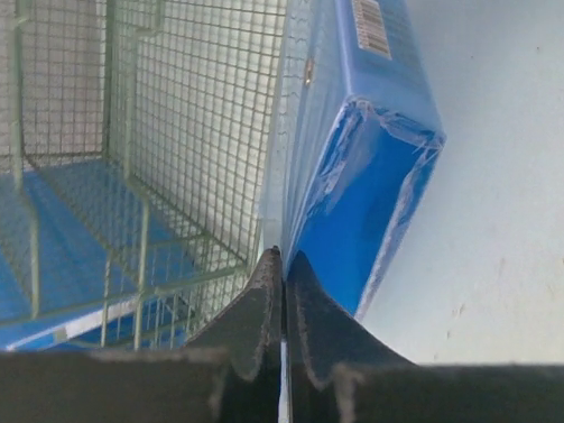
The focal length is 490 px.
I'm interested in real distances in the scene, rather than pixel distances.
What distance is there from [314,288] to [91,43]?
552mm

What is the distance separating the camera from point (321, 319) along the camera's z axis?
0.299 ft

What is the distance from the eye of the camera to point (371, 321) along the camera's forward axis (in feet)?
0.919

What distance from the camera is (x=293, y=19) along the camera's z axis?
302 millimetres

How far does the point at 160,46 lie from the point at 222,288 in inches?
8.84

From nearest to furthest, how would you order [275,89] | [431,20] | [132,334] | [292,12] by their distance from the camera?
[431,20] → [292,12] → [275,89] → [132,334]

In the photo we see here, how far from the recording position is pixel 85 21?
0.565 meters

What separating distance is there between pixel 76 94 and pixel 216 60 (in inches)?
11.35

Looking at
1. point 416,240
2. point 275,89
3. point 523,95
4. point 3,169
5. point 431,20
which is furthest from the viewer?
point 3,169

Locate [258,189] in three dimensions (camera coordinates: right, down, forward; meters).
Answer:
(-0.017, -0.016, 0.349)

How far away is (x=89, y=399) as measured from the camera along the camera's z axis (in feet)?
0.106

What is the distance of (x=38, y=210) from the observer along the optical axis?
0.477 meters

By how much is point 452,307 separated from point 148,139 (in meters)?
0.346

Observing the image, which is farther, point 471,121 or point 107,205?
point 107,205

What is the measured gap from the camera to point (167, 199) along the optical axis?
0.462 metres

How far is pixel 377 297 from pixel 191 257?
0.685ft

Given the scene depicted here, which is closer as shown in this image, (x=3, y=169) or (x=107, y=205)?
(x=107, y=205)

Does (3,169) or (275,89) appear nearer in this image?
(275,89)

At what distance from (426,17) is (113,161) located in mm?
421

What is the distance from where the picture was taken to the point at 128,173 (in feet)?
1.725

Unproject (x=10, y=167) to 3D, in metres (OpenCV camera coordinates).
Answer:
(-0.303, -0.049, 0.541)

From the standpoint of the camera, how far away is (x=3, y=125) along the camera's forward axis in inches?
21.83

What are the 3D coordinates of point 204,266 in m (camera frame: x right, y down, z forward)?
(-0.066, 0.047, 0.419)
